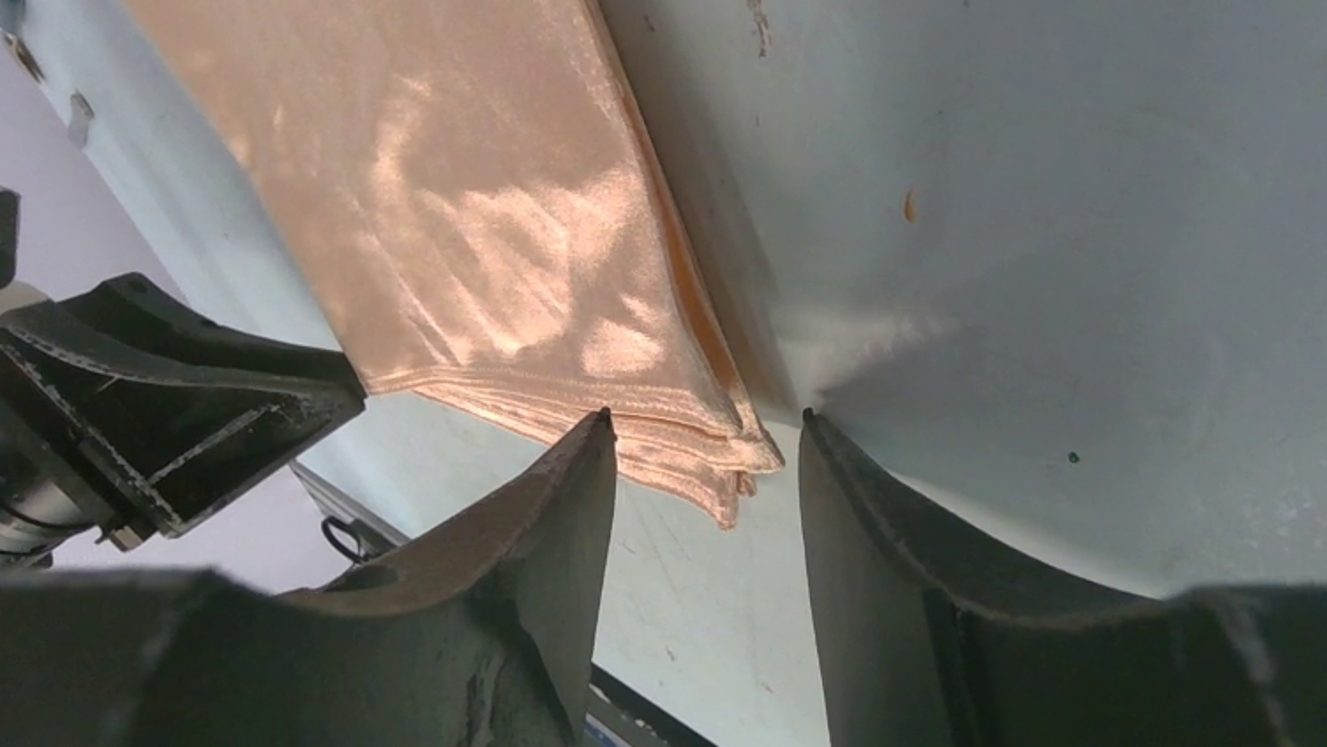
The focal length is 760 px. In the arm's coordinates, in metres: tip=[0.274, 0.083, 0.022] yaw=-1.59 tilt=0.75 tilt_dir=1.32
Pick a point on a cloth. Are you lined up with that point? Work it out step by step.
Cloth: at (387, 50)
Where the gripper would land, going straight down: (732, 401)
Gap right in the picture ≈ -0.110 m
Gap up in the picture ≈ 0.042 m
Picture right, in the arm's axes = (cos(yaw), sin(yaw)) = (cos(-1.59), sin(-1.59)) = (-0.019, -1.000)
Picture up, in the arm's axes = (-sin(yaw), cos(yaw)) = (1.000, -0.019)
Move = gap right * picture right + gap up * picture up = -0.110 * (-0.019, -1.000) + 0.042 * (1.000, -0.019) = (0.044, 0.109) m
New position = tip + move = (0.274, 0.083) + (0.044, 0.109) = (0.318, 0.192) m
Distance to move = sqrt(0.044^2 + 0.109^2) = 0.118 m
Lined up (within 0.02 m)? 0.118 >= 0.02, so no
